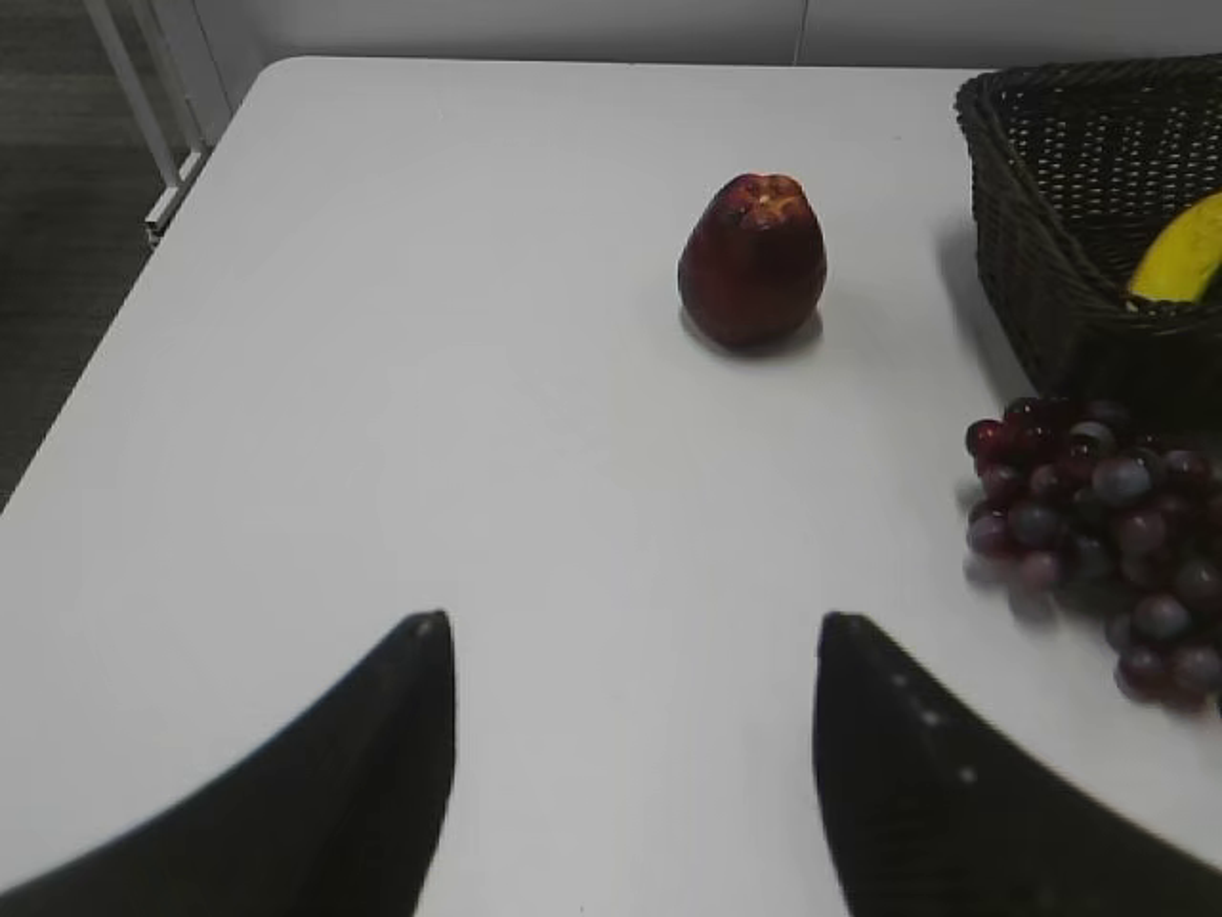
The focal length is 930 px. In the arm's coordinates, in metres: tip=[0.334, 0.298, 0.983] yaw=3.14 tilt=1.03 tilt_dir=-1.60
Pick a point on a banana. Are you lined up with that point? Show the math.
Banana: at (1184, 251)
Where the gripper would land, going straight down: below the image
Gap right in the image ≈ 0.269 m
Gap up in the image ≈ 0.293 m
Image right, in the arm's axes = (cos(yaw), sin(yaw)) = (cos(3.14), sin(3.14)) = (-1.000, 0.002)
Image up, in the arm's axes = (-sin(yaw), cos(yaw)) = (-0.002, -1.000)
Move = gap right · image right + gap up · image up = 0.269 · (-1.000, 0.002) + 0.293 · (-0.002, -1.000) = (-0.270, -0.292) m
Goal = tip + move = (0.334, 0.298) + (-0.270, -0.292) = (0.064, 0.006) m
Length of the move = √((-0.270)² + (-0.292)²) = 0.398 m
Lined up (within 0.02 m)? 0.398 ≥ 0.02, so no
